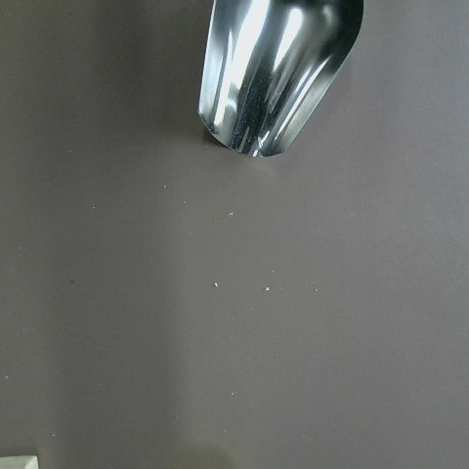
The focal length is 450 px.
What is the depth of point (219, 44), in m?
0.300
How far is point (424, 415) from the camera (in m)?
0.367
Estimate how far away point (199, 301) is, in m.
0.346
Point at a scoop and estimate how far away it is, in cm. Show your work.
Pixel: (277, 53)
Opposite edges: (205, 65), (333, 81)
Apparent span = sqrt((333 - 205)**2 + (81 - 65)**2) = 129 px
Actual span ~ 8.7 cm
Distance from the camera = focal length * actual span / apparent span = 450 * 8.7 / 129 = 30.3 cm
